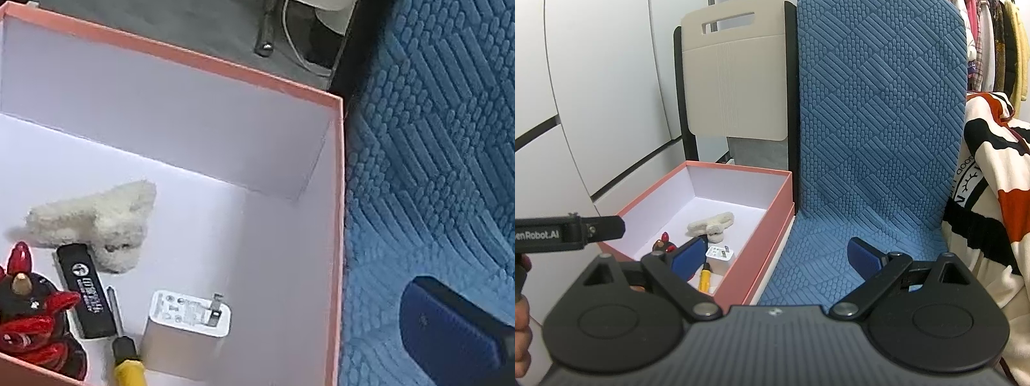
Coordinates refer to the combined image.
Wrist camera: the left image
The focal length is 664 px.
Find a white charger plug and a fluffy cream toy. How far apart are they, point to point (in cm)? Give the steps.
White charger plug: pixel (187, 333), depth ≈ 40.3 cm
Fluffy cream toy: pixel (94, 224), depth ≈ 49.2 cm
Difference across the image ≈ 9.1 cm
Depth difference = 49.2 − 40.3 = 8.9 cm
Distance = √(difference across the image² + depth difference²) = √(9.1² + 8.9²) = 12.7 cm
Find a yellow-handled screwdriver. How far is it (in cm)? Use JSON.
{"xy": [129, 369], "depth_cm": 40.7}
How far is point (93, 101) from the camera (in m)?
0.60
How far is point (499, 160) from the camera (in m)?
0.57
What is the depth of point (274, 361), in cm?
46.0
